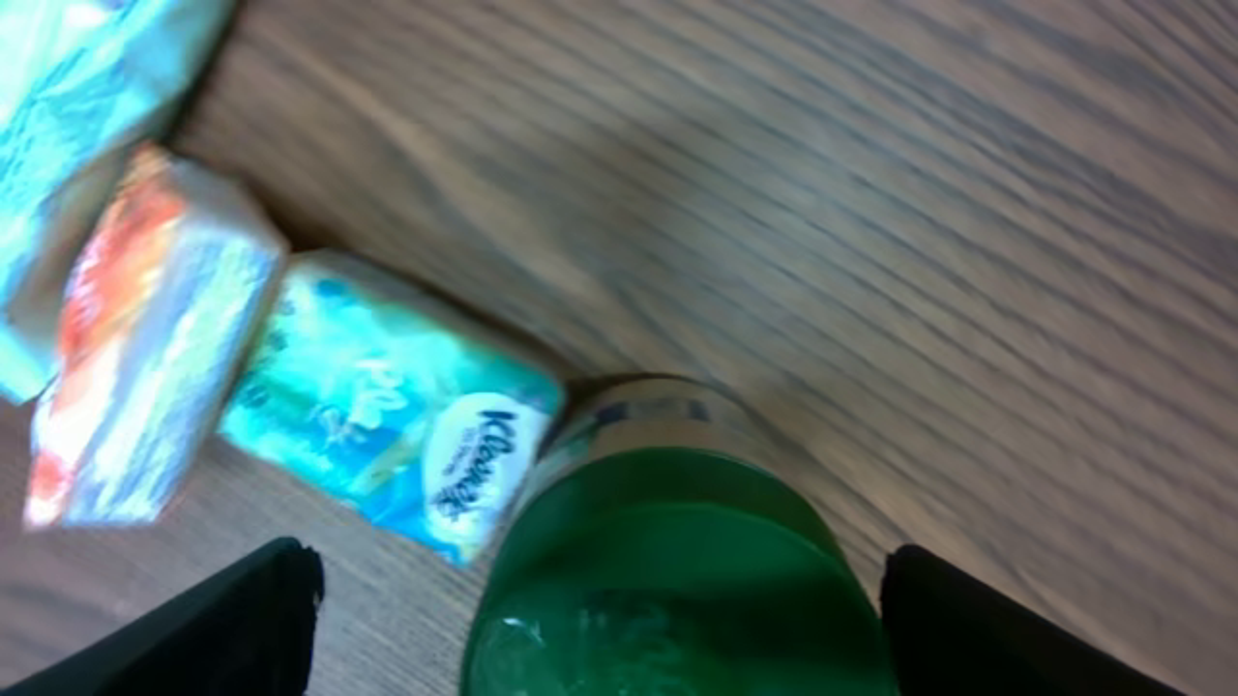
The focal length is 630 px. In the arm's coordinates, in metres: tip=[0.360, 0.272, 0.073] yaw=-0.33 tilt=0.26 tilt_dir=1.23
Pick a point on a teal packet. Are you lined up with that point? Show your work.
Teal packet: pixel (389, 403)
Going straight down, the gripper lands at: (612, 575)
Error right in the picture ≈ -0.053 m
Error up in the picture ≈ 0.012 m
Picture right, in the arm's axes = (cos(yaw), sin(yaw)) = (cos(-0.33), sin(-0.33)) = (0.946, -0.324)
Picture up, in the arm's axes = (-sin(yaw), cos(yaw)) = (0.324, 0.946)
Move = error right · picture right + error up · picture up = -0.053 · (0.946, -0.324) + 0.012 · (0.324, 0.946) = (-0.046, 0.029) m
New position = tip + move = (0.360, 0.272) + (-0.046, 0.029) = (0.314, 0.301) m
Distance to move = √((-0.046)² + 0.029²) = 0.054 m
Lined up (within 0.02 m)? 0.054 ≥ 0.02, so no
